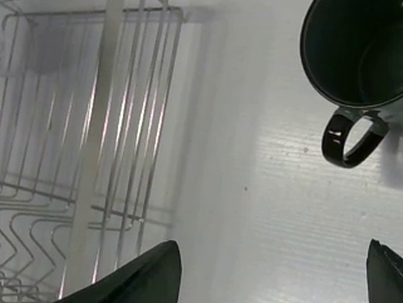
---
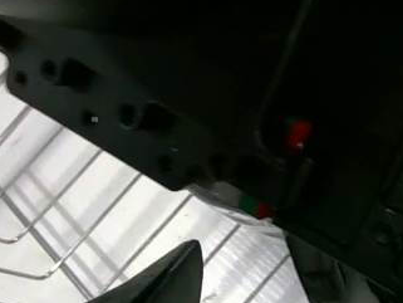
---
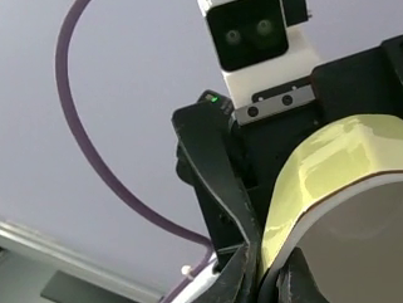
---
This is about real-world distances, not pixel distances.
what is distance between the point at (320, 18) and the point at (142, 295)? It comes to 565 millimeters.
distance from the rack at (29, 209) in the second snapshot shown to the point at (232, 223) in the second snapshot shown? About 133 millimeters, straight-line.
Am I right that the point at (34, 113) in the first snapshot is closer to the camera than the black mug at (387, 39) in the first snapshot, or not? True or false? False
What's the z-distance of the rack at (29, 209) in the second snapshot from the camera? The rack at (29, 209) in the second snapshot sits about 322 millimeters away.
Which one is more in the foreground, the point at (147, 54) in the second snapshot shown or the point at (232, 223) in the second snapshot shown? The point at (147, 54) in the second snapshot shown is closer to the camera.
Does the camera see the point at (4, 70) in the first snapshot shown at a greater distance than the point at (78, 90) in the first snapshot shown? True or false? True
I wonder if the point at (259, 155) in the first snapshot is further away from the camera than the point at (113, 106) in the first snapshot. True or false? False
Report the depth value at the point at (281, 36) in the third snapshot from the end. Close to 419 millimeters.
